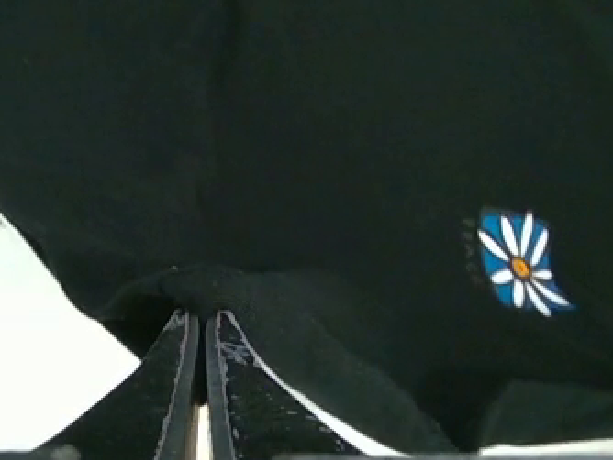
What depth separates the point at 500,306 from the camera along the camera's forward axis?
1.635 feet

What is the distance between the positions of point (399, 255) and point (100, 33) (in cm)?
22.4

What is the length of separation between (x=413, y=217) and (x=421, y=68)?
0.100 m

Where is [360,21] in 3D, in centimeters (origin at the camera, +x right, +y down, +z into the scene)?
(3.3, -13.3, 46.8)

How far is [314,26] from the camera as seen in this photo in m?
0.446

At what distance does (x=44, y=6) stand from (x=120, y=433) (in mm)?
326

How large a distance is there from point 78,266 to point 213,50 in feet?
0.488

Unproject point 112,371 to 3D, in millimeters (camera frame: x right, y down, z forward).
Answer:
(-103, 75, 373)

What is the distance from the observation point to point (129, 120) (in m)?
0.370

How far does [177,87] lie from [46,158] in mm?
85

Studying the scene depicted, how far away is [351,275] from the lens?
1.442 feet

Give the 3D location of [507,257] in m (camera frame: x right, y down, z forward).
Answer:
(0.135, 0.019, 0.511)

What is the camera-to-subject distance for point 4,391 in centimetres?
34.2

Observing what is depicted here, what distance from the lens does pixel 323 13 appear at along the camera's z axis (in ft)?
1.484

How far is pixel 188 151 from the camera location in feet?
1.269

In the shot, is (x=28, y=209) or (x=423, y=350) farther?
(x=423, y=350)

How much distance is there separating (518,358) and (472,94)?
0.181 metres

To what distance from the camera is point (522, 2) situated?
1.811 ft

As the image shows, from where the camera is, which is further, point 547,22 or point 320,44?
point 547,22

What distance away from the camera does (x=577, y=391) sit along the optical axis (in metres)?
0.513

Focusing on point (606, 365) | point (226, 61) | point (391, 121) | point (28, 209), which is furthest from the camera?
point (606, 365)

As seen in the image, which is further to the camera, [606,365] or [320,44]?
[606,365]

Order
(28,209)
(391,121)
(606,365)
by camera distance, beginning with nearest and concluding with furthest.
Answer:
(28,209) < (391,121) < (606,365)
